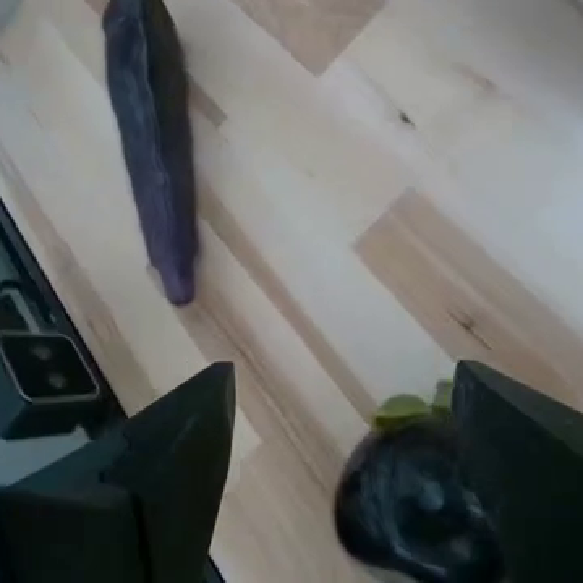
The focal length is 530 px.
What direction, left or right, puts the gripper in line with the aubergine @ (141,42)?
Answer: Left.
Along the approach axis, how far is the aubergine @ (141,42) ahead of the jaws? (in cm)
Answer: About 19 centimetres.
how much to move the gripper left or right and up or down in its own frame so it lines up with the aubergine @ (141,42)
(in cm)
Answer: Left: 9 centimetres / up: 8 centimetres.
